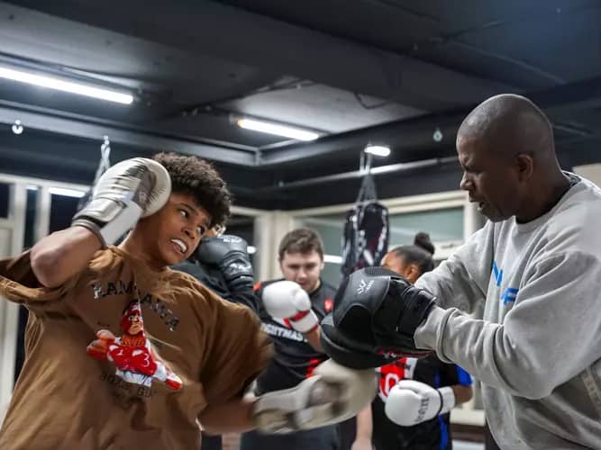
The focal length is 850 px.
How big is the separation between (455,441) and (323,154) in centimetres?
283

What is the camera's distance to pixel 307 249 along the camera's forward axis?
12.6 ft

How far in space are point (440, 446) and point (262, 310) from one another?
1006mm

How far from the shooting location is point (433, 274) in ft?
6.30

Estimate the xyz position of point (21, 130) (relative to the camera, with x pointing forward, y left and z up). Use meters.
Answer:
(6.50, 2.14, 0.72)

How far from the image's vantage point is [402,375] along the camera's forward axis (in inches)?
133

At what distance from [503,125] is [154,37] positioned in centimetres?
312

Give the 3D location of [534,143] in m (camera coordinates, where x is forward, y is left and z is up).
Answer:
(1.68, -0.47, 0.16)

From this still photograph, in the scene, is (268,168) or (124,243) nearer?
(124,243)

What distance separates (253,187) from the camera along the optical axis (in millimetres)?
8904

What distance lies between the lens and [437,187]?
7987 millimetres

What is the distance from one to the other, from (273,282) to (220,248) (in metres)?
0.46

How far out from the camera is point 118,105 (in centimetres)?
695

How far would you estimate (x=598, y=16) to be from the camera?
469 cm

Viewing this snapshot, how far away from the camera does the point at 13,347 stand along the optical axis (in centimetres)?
735

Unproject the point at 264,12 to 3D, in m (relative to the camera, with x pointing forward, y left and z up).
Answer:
(4.72, 0.20, 1.19)

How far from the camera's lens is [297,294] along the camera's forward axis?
10.4ft

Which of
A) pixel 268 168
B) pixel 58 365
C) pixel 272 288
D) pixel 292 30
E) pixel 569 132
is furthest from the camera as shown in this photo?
pixel 268 168

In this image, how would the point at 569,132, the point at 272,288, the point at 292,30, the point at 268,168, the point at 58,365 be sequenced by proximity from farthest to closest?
1. the point at 268,168
2. the point at 569,132
3. the point at 292,30
4. the point at 272,288
5. the point at 58,365

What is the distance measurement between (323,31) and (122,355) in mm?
3669

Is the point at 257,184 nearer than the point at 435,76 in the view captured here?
No

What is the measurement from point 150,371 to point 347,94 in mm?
4832

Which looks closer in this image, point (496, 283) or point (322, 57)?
point (496, 283)
